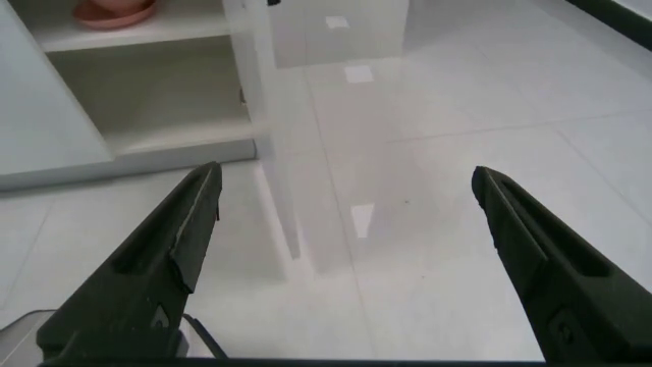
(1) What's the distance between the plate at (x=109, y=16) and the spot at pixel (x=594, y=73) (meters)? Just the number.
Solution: 1.593
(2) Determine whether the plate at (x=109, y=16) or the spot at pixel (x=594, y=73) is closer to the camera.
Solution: plate at (x=109, y=16)
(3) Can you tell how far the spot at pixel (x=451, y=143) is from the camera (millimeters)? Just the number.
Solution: 1048
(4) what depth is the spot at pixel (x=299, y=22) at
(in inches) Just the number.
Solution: 49.5
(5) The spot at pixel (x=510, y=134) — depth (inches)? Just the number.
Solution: 42.2
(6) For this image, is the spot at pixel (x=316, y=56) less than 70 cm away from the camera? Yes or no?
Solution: No
